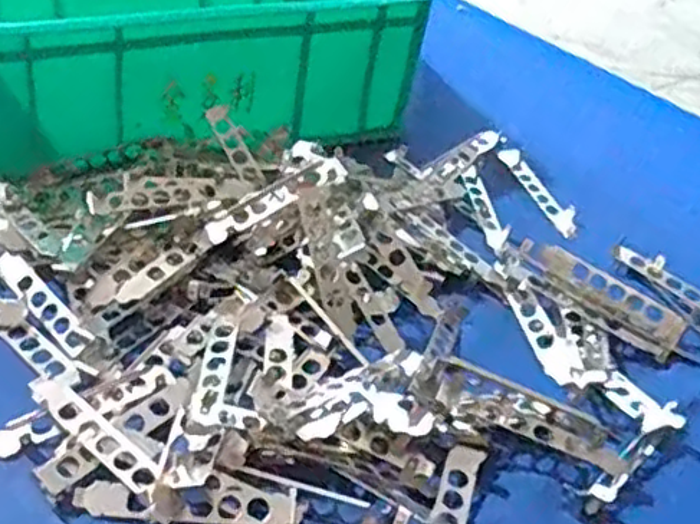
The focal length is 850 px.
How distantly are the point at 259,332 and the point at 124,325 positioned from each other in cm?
9.1

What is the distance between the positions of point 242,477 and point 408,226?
0.27m

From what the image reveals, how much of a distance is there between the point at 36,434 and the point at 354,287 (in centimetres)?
23.8

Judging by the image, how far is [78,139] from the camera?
68.7 cm

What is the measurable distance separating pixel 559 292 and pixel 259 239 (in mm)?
227

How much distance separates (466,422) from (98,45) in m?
0.39

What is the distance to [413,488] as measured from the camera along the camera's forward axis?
0.50 meters

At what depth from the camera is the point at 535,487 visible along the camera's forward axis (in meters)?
0.52

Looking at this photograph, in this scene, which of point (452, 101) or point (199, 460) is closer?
point (199, 460)

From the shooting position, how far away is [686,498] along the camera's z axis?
1.744 feet

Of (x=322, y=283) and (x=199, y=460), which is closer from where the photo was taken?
(x=199, y=460)

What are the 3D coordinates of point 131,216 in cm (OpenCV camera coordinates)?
(-16.1, -3.4, 61.7)

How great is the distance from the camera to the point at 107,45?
64.0cm

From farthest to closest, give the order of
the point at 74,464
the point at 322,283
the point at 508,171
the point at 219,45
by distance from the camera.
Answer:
1. the point at 508,171
2. the point at 219,45
3. the point at 322,283
4. the point at 74,464

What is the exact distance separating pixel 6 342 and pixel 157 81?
0.816ft

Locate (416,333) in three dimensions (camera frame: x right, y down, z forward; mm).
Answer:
(47, 51, 618)

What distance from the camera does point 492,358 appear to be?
2.007 ft

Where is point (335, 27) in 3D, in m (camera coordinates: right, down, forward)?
(-0.012, -0.200, 0.717)

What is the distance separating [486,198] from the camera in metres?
0.76

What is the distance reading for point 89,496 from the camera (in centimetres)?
46.4

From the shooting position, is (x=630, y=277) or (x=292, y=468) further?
(x=630, y=277)

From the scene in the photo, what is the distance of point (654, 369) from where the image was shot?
61.0 cm

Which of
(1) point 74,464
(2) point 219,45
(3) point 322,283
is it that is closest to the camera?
(1) point 74,464
